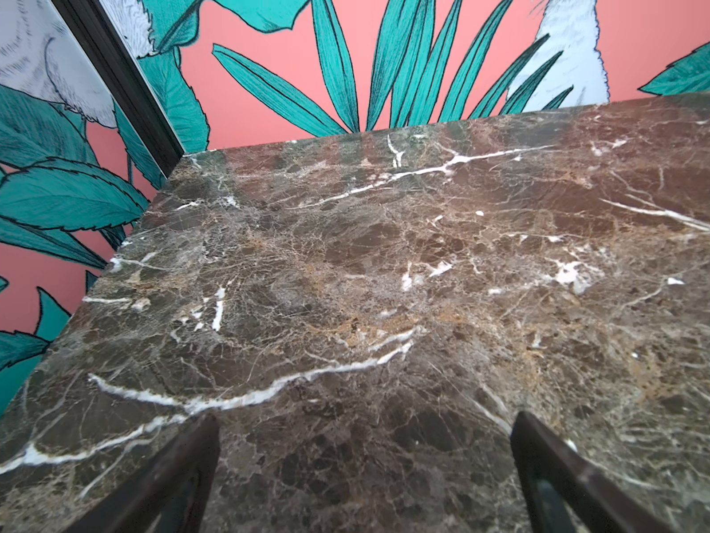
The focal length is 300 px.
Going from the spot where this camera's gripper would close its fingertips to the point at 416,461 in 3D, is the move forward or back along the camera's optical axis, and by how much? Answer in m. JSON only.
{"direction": "forward", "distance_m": 0.063}

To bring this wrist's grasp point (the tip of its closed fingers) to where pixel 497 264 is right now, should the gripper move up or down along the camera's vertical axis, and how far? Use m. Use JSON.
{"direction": "up", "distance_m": 0.050}

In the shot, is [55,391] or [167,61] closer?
[55,391]

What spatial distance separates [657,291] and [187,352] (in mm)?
328

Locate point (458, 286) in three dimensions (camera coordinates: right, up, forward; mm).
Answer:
(77, -13, 222)

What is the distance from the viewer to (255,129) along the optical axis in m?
0.421

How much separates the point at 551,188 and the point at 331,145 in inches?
9.76

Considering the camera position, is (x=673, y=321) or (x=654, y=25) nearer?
(x=673, y=321)

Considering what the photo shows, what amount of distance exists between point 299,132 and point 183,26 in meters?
0.165

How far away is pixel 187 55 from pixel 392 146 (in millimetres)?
269

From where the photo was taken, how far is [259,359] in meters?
0.208

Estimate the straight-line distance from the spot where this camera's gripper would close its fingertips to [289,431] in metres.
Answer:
0.099

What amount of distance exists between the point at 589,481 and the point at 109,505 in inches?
4.02

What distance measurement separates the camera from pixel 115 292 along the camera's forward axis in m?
0.267

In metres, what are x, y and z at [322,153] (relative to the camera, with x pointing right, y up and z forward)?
(-0.040, 0.130, 0.366)

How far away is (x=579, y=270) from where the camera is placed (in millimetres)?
216

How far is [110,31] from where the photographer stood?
13.15 inches

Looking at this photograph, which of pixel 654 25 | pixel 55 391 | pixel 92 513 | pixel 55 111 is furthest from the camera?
pixel 654 25

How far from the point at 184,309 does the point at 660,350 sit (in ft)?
1.070

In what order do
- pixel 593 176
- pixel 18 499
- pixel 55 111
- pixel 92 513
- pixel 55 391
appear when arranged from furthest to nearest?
pixel 55 111, pixel 593 176, pixel 55 391, pixel 18 499, pixel 92 513

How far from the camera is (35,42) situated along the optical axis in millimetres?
284

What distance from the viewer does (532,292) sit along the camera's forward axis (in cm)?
21.0

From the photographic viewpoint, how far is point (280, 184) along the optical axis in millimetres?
338

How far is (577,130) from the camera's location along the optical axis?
0.326m

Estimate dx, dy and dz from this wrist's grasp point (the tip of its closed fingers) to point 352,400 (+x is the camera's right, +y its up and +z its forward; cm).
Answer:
(-0.3, -2.7, 8.7)

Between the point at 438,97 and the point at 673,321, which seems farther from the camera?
the point at 438,97

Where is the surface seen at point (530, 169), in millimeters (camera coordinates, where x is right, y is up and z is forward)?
(177, 92, 295)
